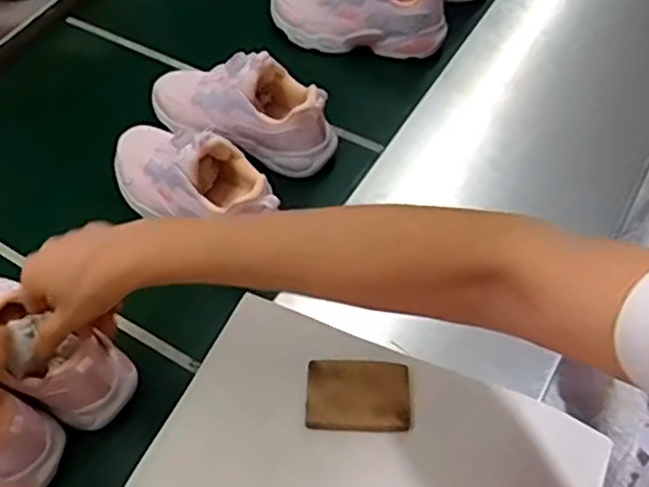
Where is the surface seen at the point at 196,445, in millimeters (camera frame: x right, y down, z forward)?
(-90, 141, 458)

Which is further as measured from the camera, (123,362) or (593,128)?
(593,128)

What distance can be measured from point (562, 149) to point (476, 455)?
470 millimetres

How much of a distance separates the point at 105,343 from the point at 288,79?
1.080 feet

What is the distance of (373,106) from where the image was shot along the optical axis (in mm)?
979

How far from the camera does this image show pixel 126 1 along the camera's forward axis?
43.30 inches

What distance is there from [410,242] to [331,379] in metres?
0.15

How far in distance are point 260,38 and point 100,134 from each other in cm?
34.7

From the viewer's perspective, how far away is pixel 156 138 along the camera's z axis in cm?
68.2

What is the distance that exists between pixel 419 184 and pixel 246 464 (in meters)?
0.36

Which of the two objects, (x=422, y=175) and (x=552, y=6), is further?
(x=552, y=6)

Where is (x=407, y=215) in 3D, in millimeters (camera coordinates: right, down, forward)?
(48, -16, 392)

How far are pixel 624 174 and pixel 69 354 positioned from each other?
27.88 inches

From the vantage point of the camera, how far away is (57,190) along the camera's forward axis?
4.042ft

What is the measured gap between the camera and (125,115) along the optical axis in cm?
118.3

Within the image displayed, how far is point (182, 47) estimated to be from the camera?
1.13 metres

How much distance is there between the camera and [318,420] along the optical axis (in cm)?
47.0

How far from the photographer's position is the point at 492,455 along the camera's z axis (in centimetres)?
45.7

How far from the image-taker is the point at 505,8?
830mm

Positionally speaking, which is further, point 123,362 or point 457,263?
point 123,362

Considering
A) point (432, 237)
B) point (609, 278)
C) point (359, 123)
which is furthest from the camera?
point (359, 123)

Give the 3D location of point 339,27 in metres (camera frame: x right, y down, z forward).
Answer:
(0.016, -0.255, 0.799)

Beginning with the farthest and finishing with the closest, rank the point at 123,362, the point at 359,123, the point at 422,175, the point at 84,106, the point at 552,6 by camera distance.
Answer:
the point at 84,106, the point at 359,123, the point at 552,6, the point at 422,175, the point at 123,362
